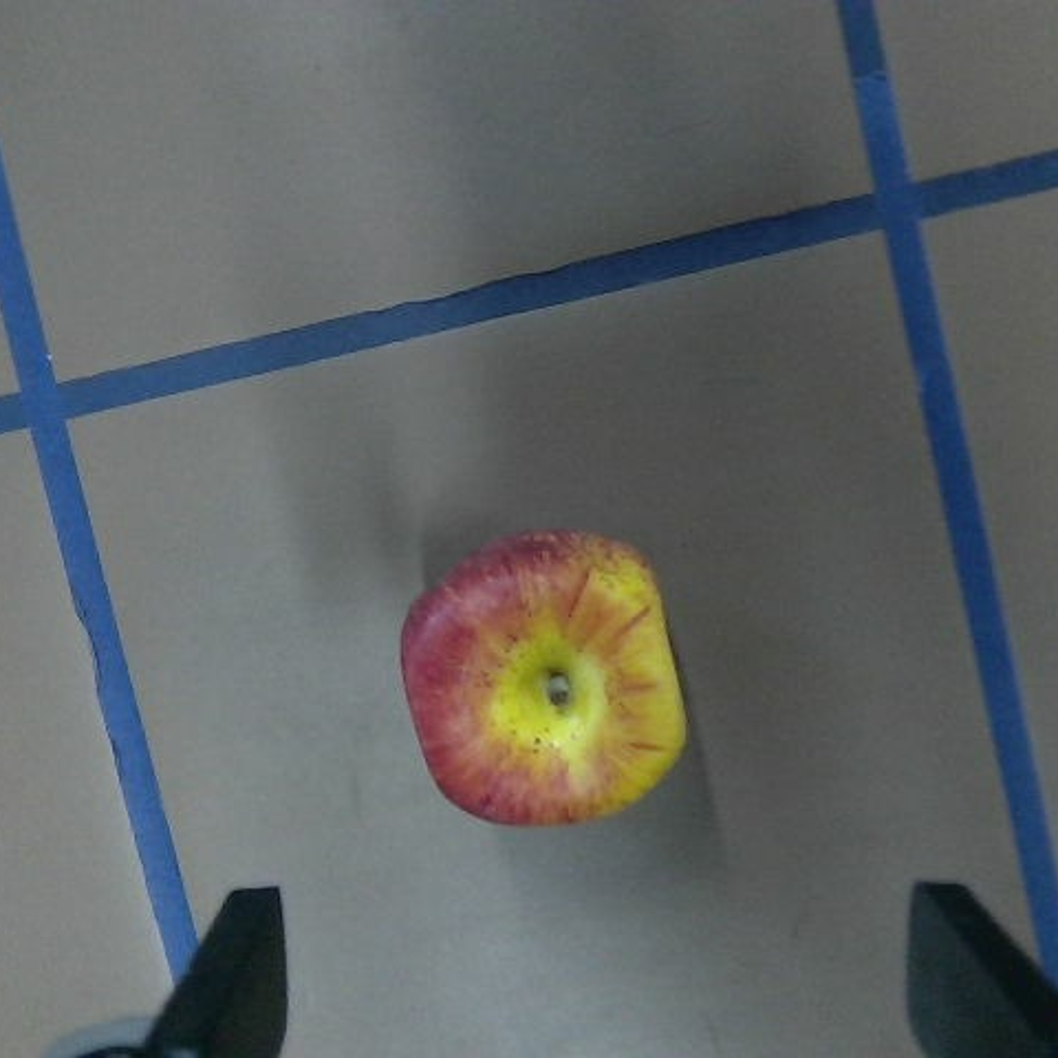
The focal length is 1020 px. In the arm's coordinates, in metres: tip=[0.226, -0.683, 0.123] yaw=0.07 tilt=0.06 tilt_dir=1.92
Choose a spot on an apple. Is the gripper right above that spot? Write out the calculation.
Apple: at (547, 679)
Spot straight below the gripper: (582, 778)
Gap right in the image ~ -0.008 m
Gap up in the image ~ 0.021 m
Image right, in the arm's axes = (cos(yaw), sin(yaw)) = (cos(0.07), sin(0.07)) = (0.998, 0.070)
Image up, in the arm's axes = (-sin(yaw), cos(yaw)) = (-0.070, 0.998)
Move = gap right * image right + gap up * image up = -0.008 * (0.998, 0.070) + 0.021 * (-0.070, 0.998) = (-0.009, 0.020) m
New position = tip + move = (0.226, -0.683) + (-0.009, 0.020) = (0.217, -0.663) m
Length of the move = sqrt((-0.009)**2 + 0.020**2) = 0.022 m
Lined up (within 0.02 m)? 0.022 >= 0.02, so no
